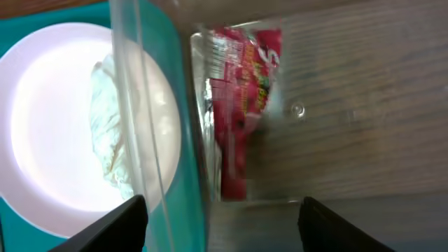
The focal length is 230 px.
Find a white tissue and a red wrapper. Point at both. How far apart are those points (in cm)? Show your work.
White tissue: pixel (113, 136), depth ≈ 20.1 cm
Red wrapper: pixel (241, 105), depth ≈ 16.6 cm
Gap across the image ≈ 11.4 cm
Depth gap = 20.1 − 16.6 = 3.5 cm
Distance = √(gap across the image² + depth gap²) = √(11.4² + 3.5²) = 11.9 cm
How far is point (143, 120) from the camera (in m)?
0.19
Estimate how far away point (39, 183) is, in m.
0.21
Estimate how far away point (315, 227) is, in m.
0.08
